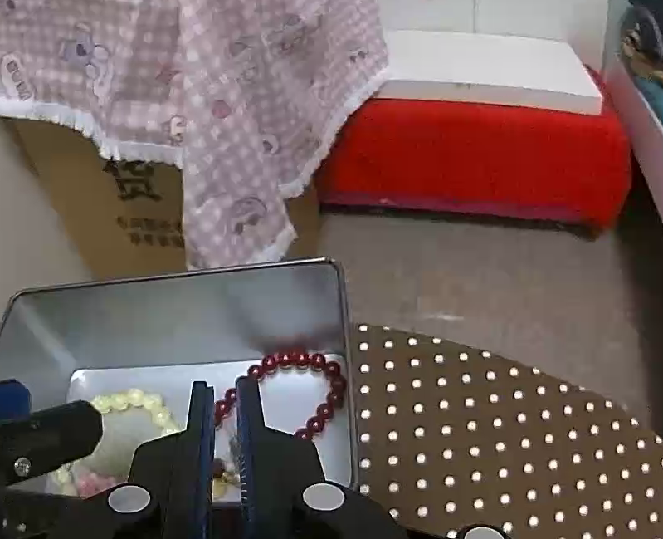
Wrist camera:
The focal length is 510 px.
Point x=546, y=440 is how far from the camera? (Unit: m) Roughly 0.208 meters.
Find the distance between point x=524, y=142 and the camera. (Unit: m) About 1.066 meters from the camera.
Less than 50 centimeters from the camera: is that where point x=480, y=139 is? no
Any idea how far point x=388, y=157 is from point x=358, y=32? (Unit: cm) That's roughly 28.8 centimeters.
